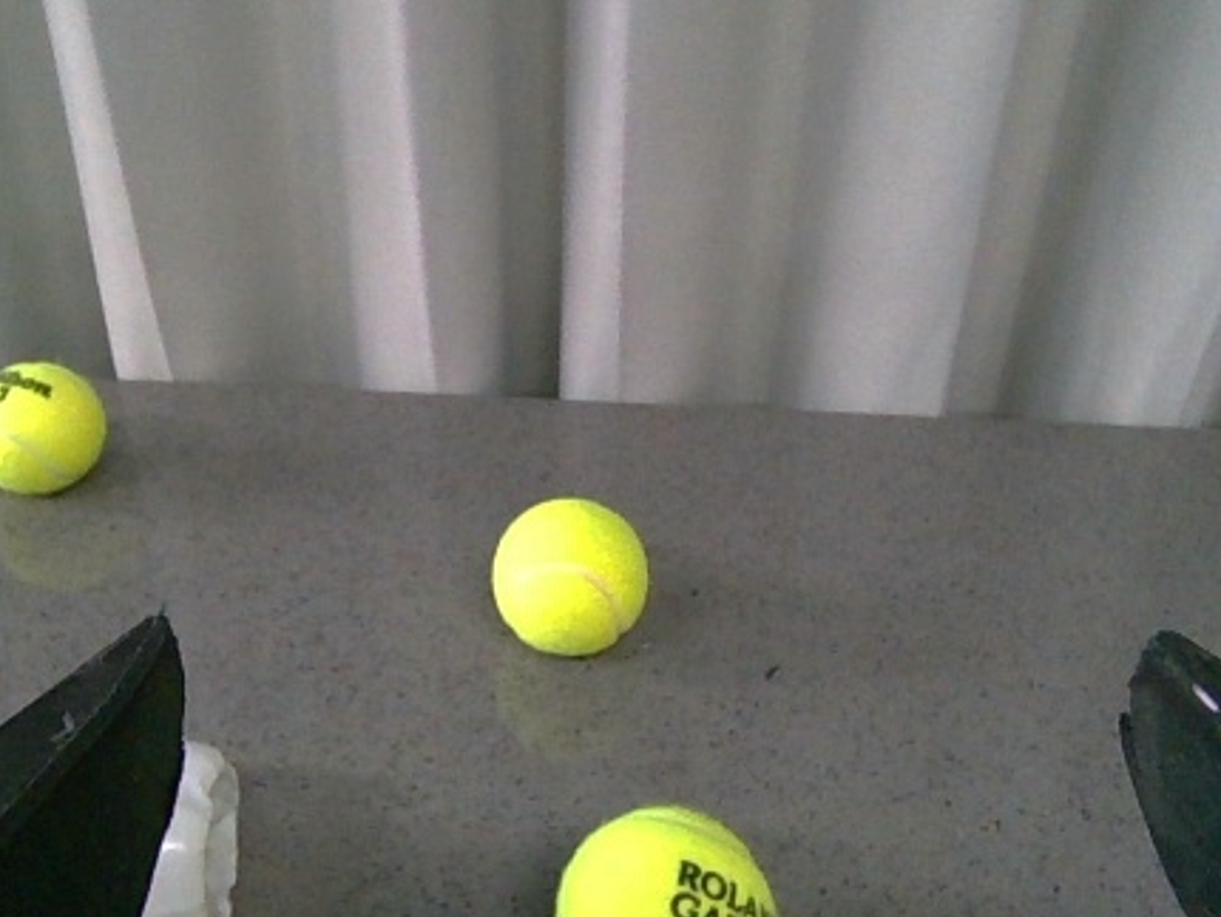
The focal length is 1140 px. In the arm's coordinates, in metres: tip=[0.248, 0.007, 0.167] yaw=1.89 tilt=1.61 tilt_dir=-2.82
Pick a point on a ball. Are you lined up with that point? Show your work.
Ball: pixel (665, 907)
Spot straight below the gripper: below the picture
Error right in the picture ~ 0.020 m
Error up in the picture ~ 0.136 m
Picture right, in the arm's axes = (cos(yaw), sin(yaw)) = (cos(1.89), sin(1.89)) = (-0.314, 0.949)
Picture up, in the arm's axes = (-sin(yaw), cos(yaw)) = (-0.949, -0.314)
Move = error right * picture right + error up * picture up = 0.020 * (-0.314, 0.949) + 0.136 * (-0.949, -0.314) = (-0.135, -0.024) m
Target = tip + move = (0.248, 0.007) + (-0.135, -0.024) = (0.113, -0.017) m
Length of the move = sqrt((-0.135)**2 + (-0.024)**2) = 0.137 m
Lined up (within 0.02 m)? 0.137 >= 0.02, so no
